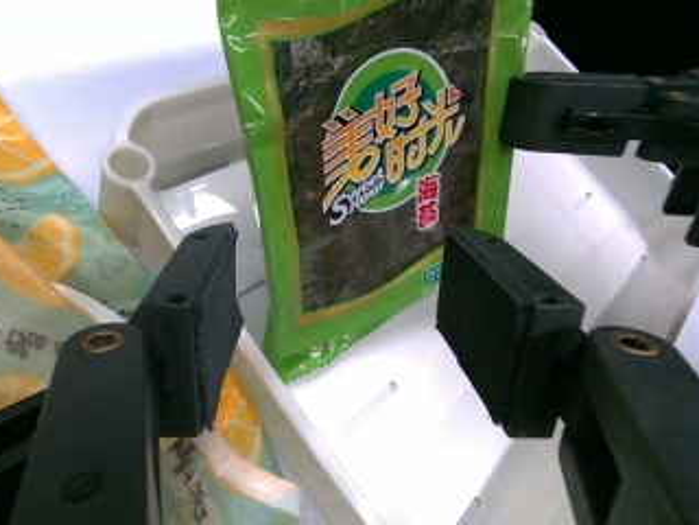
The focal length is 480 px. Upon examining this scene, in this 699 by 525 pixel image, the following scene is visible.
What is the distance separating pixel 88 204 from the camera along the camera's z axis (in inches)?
6.02

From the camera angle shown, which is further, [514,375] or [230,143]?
[230,143]

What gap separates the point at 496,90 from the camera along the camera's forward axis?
163mm

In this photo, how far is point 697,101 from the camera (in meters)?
0.147

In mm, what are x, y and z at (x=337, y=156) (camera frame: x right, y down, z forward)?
(-4, -31, 140)

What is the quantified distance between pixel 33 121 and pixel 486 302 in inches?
7.12

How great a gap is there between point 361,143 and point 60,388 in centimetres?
10.6

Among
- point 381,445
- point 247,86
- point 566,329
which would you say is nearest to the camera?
point 566,329

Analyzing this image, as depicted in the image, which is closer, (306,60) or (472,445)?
(306,60)

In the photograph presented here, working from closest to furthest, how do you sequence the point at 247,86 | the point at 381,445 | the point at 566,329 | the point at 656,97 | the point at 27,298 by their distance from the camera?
the point at 566,329 < the point at 27,298 < the point at 247,86 < the point at 656,97 < the point at 381,445

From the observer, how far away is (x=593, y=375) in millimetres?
68

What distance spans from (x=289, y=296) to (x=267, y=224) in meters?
0.028

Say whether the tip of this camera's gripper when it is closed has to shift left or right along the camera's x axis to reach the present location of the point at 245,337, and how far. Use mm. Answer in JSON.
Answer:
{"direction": "left", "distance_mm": 30}

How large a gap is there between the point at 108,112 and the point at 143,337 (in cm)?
15.6

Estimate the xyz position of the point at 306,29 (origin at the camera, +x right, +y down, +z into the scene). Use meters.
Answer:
(-0.011, -0.058, 0.118)

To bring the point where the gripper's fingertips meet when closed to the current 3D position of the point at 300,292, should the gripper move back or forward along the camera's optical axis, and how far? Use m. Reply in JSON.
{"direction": "forward", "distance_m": 0.042}

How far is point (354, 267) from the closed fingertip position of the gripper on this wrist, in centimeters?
5.2

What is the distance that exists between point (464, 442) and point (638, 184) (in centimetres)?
24.5

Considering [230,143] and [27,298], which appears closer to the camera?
[27,298]

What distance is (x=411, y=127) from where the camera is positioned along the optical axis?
151 millimetres

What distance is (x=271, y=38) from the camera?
0.377ft

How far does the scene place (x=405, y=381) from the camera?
7.93 inches

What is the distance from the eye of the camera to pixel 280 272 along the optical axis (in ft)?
0.481

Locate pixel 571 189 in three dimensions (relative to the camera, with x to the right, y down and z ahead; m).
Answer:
(0.152, -0.051, 0.341)

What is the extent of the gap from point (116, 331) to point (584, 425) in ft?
0.236

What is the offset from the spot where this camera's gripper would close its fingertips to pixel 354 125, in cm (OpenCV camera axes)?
(0.1, -4.2, 2.7)

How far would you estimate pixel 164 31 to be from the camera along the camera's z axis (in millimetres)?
227
